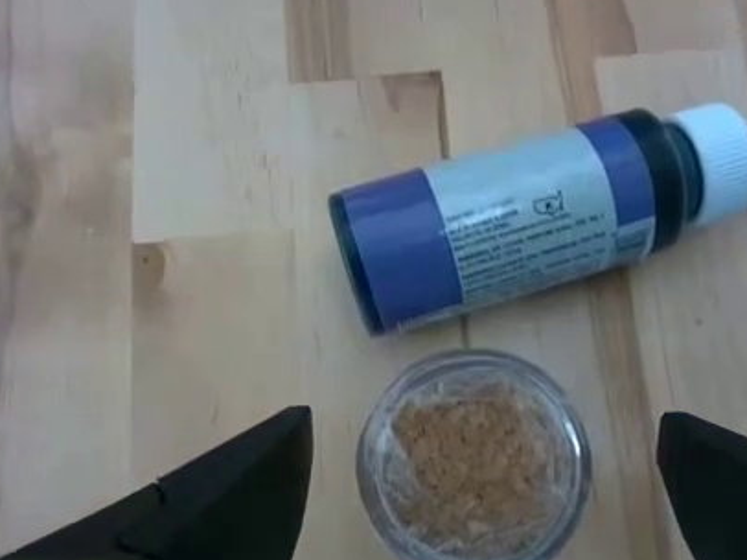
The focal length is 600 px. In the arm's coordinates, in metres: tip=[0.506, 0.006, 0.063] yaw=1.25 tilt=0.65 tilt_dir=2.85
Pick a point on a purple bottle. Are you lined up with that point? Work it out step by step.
Purple bottle: at (549, 196)
Spot straight below the gripper: (489, 434)
Gap right in the picture ≈ 0.014 m
Gap up in the picture ≈ 0.051 m
Picture right, in the arm's axes = (cos(yaw), sin(yaw)) = (cos(1.25), sin(1.25)) = (0.315, 0.949)
Picture up, in the arm's axes = (-sin(yaw), cos(yaw)) = (-0.949, 0.315)
Move = gap right × picture right + gap up × picture up = 0.014 × (0.315, 0.949) + 0.051 × (-0.949, 0.315) = (-0.044, 0.029) m
Goal = tip + move = (0.506, 0.006) + (-0.044, 0.029) = (0.462, 0.035) m
Length of the move = √((-0.044)² + 0.029²) = 0.053 m
Lined up (within 0.02 m)? 0.053 ≥ 0.02, so no
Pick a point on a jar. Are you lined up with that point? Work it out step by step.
Jar: at (473, 466)
Spot straight below the gripper: (489, 434)
Gap right in the picture ≈ -0.004 m
Gap up in the picture ≈ -0.007 m
Picture right, in the arm's axes = (cos(yaw), sin(yaw)) = (cos(1.25), sin(1.25)) = (0.315, 0.949)
Picture up, in the arm's axes = (-sin(yaw), cos(yaw)) = (-0.949, 0.315)
Move = gap right × picture right + gap up × picture up = -0.004 × (0.315, 0.949) + (-0.007) × (-0.949, 0.315) = (0.005, -0.006) m
Goal = tip + move = (0.506, 0.006) + (0.005, -0.006) = (0.511, 0.000) m
Length of the move = √(0.005² + (-0.006)²) = 0.008 m
Lined up (within 0.02 m)? 0.008 < 0.02, so yes
